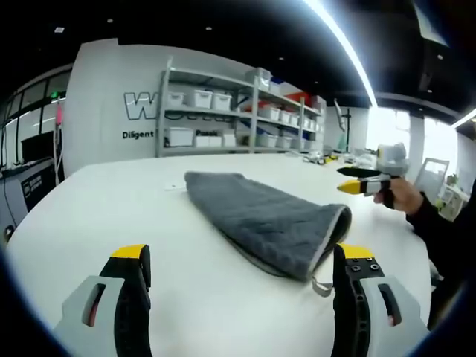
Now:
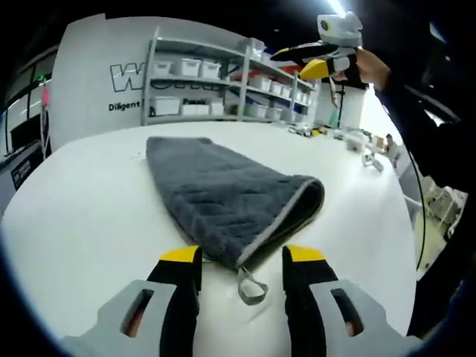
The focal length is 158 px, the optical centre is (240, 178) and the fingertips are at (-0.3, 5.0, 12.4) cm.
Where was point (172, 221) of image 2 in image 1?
[233, 248]
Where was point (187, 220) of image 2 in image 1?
[258, 247]
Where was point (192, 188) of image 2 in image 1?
[253, 221]
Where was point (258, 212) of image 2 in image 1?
[310, 235]
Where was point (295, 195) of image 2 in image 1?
[334, 220]
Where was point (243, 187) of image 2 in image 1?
[295, 218]
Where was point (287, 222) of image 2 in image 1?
[331, 240]
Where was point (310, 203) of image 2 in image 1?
[341, 225]
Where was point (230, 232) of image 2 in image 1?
[296, 252]
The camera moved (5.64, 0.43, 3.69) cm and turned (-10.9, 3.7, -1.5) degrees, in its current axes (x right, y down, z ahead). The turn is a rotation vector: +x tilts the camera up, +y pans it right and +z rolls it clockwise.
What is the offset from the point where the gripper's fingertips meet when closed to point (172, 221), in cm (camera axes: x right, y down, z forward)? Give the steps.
Match in image 1: (233, 248)
Lens distortion: too large to triangulate
Estimated depth ≈ 16.8 cm
Right of the camera ≈ -8.0 cm
Down from the camera ≈ 5.0 cm
From the fingertips = (right, down, depth) - fingertips = (-8.0, 5.0, 16.8) - (-0.3, 5.0, 12.4) = (-7.7, 0.0, 4.4) cm
Between the fingers? no
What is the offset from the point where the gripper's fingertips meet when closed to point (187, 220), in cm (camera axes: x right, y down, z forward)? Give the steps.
Match in image 1: (258, 247)
Lens distortion: small
With the camera's turn undone = (258, 247) rotated by (10.9, -3.7, 1.5) degrees = (246, 214)
Shift in x = 246 - 187 = 59 px
Pixels from centre = 246 - 240 = 6 px
Depth = (focal length * move right - pixels from centre * move ahead) / shift = (158 * 5.64 - 6 * 3.69) / 59 = (891.12 - 22.14) / 59 = 868.98 / 59 = 14.7 cm
Right of the camera ≈ -5.3 cm
Down from the camera ≈ 4.1 cm
From the fingertips = (right, down, depth) - fingertips = (-5.3, 4.1, 14.7) - (-0.3, 5.0, 12.4) = (-5.0, -0.9, 2.3) cm
Between the fingers? no
